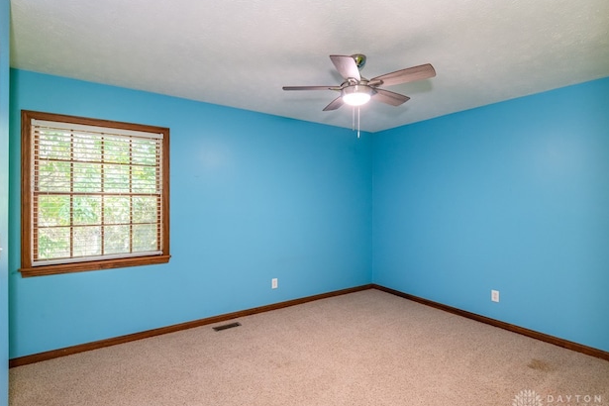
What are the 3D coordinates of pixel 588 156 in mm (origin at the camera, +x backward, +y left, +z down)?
(-2804, -2462, -399)

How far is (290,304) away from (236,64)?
2819 millimetres

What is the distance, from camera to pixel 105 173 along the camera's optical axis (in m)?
2.93

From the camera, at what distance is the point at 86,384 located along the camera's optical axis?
2309 millimetres

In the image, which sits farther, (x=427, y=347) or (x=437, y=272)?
(x=437, y=272)

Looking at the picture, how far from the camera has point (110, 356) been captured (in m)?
2.72

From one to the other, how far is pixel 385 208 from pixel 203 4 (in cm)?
363

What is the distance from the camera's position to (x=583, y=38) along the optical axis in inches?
81.8

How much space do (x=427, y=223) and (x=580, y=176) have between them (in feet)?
5.40

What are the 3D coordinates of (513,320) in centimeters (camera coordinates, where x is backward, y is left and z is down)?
(-328, -212, 119)

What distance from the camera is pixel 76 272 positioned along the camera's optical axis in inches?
109

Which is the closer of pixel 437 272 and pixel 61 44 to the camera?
pixel 61 44

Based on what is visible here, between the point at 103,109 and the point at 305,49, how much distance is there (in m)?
1.93

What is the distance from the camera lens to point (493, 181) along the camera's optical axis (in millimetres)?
3467

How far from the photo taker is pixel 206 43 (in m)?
2.16

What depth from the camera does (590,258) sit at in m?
2.78

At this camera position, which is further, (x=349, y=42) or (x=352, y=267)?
(x=352, y=267)

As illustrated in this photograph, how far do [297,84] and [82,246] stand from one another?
237cm

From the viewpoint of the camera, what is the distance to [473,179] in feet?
12.0

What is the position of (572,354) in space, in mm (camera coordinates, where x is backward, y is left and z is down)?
(-2777, -2309, 1299)

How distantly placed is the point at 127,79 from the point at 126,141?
0.56m

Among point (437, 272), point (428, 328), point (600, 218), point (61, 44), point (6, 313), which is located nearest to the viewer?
point (6, 313)

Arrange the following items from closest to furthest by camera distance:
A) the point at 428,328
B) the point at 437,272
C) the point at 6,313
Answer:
the point at 6,313 < the point at 428,328 < the point at 437,272
